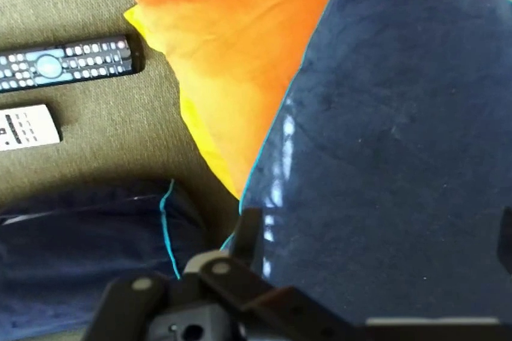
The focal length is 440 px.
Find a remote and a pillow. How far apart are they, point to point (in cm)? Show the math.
Remote: at (34, 67), depth ≈ 51.3 cm
Pillow: at (229, 19), depth ≈ 40.4 cm
Offset across the image ≈ 24.5 cm
Depth offset = 51.3 - 40.4 = 10.9 cm
Straight-line distance = √(offset across the image² + depth offset²) = √(24.5² + 10.9²) = 26.8 cm
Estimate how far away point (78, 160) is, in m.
0.599
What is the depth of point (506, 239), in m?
0.156
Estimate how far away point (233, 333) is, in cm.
11.6
